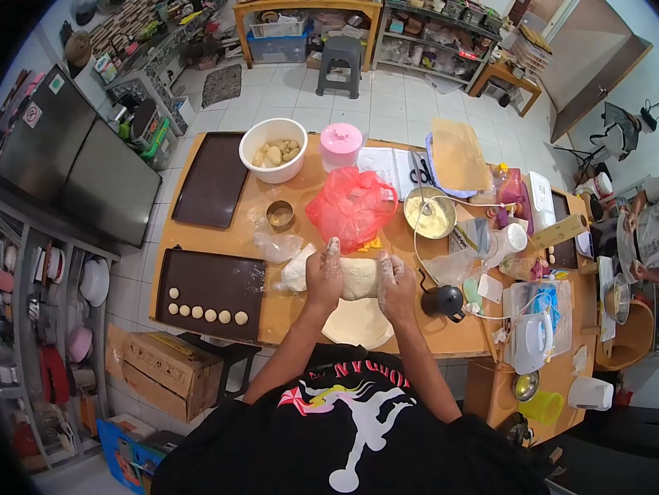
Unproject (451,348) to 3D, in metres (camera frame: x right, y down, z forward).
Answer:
(0.366, 0.308, 0.662)

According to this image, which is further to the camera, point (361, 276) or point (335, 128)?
point (335, 128)

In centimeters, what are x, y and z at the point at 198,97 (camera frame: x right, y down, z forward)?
(-123.1, -136.5, 179.9)

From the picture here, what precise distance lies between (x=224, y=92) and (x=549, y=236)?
8.090 feet

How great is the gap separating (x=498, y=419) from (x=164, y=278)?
125.4 centimetres

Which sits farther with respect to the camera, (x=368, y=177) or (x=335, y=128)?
(x=368, y=177)

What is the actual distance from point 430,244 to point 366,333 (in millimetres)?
338

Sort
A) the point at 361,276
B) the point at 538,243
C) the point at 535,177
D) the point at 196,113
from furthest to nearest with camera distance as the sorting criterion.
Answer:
the point at 196,113 > the point at 535,177 > the point at 538,243 > the point at 361,276

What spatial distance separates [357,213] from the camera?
0.680 metres

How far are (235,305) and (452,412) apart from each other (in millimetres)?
613

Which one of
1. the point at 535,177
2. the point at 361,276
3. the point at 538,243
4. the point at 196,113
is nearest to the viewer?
the point at 361,276

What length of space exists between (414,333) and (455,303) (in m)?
0.288

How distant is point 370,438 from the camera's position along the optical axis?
0.221 m

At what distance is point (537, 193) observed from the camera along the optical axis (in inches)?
28.31

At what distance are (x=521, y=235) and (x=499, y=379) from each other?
0.492 meters

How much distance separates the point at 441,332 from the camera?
2.205ft

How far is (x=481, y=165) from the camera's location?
29.26 inches

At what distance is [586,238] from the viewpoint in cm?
74.8

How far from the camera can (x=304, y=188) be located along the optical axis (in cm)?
79.7

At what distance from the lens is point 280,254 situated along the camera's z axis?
72.3 cm

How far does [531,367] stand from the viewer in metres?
0.519

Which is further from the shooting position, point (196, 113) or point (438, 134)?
point (196, 113)

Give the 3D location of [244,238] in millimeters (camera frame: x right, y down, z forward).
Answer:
(-261, -27, 747)
